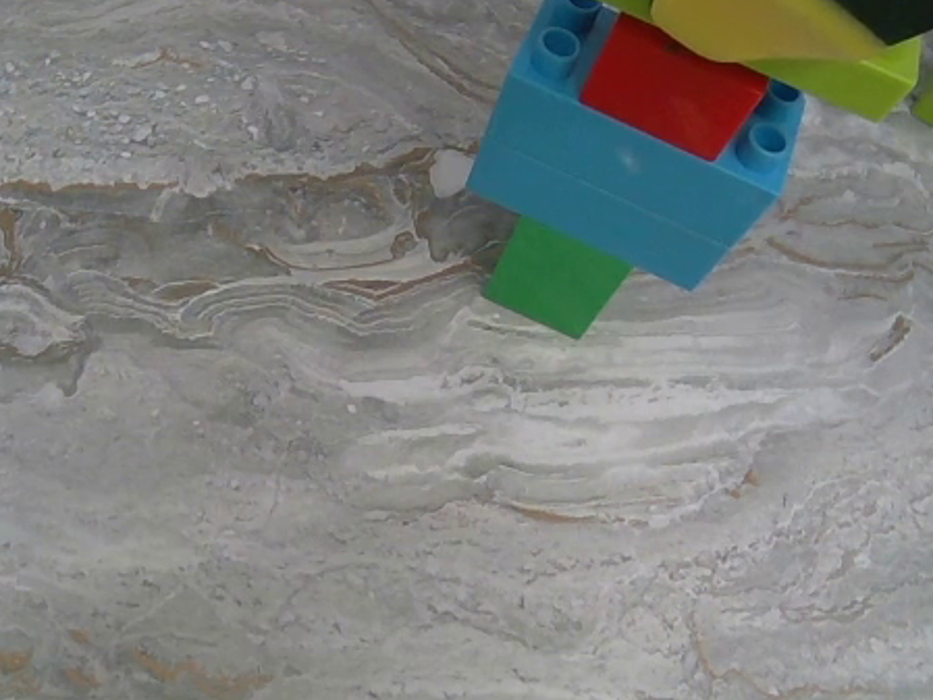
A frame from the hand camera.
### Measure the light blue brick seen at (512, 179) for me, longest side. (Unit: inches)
Roughly 2.3 in at its longest.

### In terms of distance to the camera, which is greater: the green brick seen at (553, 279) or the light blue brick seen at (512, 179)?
The green brick sits farther back.

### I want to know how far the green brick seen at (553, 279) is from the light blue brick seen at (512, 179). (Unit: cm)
Somewhere around 3.8 cm.

